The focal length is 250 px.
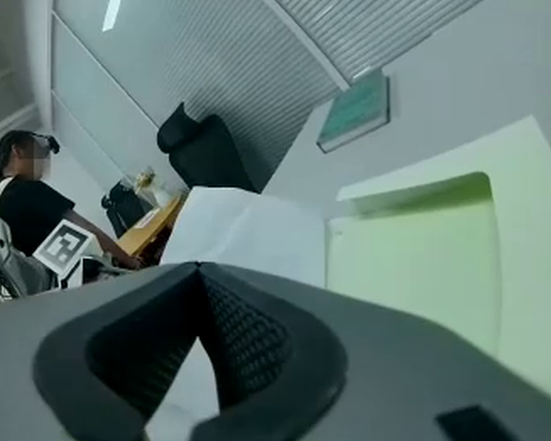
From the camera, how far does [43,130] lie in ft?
8.421

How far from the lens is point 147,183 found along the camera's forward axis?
1.557 metres

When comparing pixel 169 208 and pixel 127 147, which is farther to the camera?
pixel 127 147

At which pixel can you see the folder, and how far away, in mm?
[430, 257], 270 mm

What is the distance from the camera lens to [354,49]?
72.7 centimetres

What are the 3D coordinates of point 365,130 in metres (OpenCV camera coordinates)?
(0.200, -0.180, 0.528)

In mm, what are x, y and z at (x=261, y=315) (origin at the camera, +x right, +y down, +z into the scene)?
(-4, 30, 84)

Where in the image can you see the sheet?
(242,220)

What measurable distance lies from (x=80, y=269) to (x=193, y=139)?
3.572ft

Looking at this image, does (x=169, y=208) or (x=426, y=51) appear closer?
(x=426, y=51)

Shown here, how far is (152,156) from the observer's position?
177.3 cm

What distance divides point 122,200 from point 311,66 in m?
2.689

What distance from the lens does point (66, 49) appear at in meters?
1.212

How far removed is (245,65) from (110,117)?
4.648 ft

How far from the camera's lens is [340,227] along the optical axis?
0.400 m

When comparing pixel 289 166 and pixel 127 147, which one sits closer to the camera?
pixel 289 166

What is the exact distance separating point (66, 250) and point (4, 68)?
412.5 centimetres

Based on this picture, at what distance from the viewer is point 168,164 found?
5.760ft

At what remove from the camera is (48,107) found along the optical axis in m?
2.037
